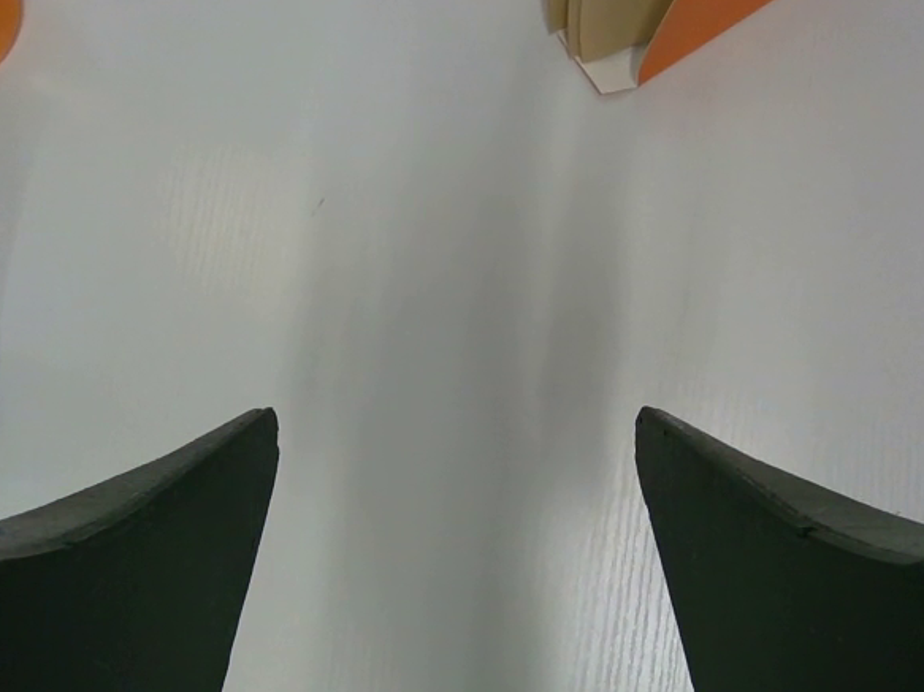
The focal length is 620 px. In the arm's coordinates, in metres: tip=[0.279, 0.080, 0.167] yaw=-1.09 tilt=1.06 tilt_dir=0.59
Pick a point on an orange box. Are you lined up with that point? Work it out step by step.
Orange box: at (630, 22)
Where the gripper would land if lowered vertically: (515, 435)
Offset right in the picture: about 0.059 m
Offset up in the picture: about 0.191 m
Picture right, in the arm's axes = (cos(yaw), sin(yaw)) = (cos(-1.09), sin(-1.09)) = (0.462, -0.887)
Picture up, in the arm's axes = (-sin(yaw), cos(yaw)) = (0.887, 0.462)
Move = offset right * picture right + offset up * picture up = 0.059 * (0.462, -0.887) + 0.191 * (0.887, 0.462) = (0.197, 0.036) m
New position = tip + move = (0.279, 0.080) + (0.197, 0.036) = (0.476, 0.116) m
Length of the move = sqrt(0.197^2 + 0.036^2) = 0.200 m
Lined up (within 0.02 m)? 0.200 >= 0.02, so no
